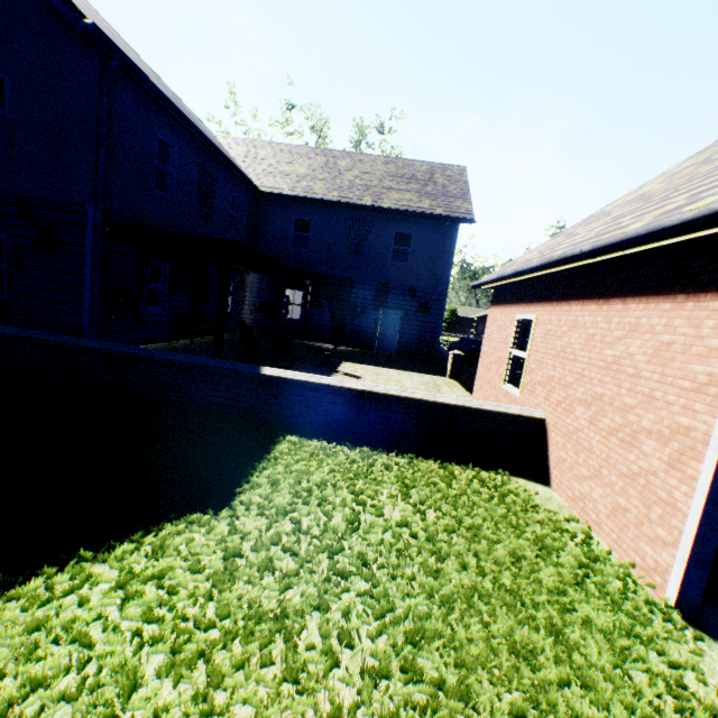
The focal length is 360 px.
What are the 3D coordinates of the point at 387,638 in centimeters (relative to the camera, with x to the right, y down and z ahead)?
(19, 182, 233)

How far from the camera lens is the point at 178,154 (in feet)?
36.6

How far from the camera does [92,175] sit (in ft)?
27.0

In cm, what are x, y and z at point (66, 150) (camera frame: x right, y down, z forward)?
(-667, -475, 820)

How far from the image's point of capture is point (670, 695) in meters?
2.25

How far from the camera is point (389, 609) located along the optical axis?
2.57m

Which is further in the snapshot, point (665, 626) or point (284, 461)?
point (284, 461)

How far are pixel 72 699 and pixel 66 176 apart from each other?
10.3 meters

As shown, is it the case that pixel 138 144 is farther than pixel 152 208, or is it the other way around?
pixel 152 208

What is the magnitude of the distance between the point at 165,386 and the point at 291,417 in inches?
86.6

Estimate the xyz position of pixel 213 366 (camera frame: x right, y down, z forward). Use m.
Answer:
(-2.40, 0.12, 5.93)

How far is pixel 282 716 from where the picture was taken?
1.75 m

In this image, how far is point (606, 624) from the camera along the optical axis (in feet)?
8.93

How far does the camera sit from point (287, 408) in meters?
5.97

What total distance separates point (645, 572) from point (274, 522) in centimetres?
351

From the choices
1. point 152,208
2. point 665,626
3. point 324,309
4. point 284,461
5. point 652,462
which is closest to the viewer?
point 665,626

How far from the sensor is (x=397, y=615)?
2479 millimetres

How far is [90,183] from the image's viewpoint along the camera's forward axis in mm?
8258

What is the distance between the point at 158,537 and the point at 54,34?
11.1m

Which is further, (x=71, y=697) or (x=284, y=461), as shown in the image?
(x=284, y=461)

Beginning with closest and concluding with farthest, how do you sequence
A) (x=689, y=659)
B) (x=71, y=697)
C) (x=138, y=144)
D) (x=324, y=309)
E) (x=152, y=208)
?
(x=71, y=697) < (x=689, y=659) < (x=138, y=144) < (x=152, y=208) < (x=324, y=309)

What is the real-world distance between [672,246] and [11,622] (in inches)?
233

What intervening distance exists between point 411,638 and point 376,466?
256cm
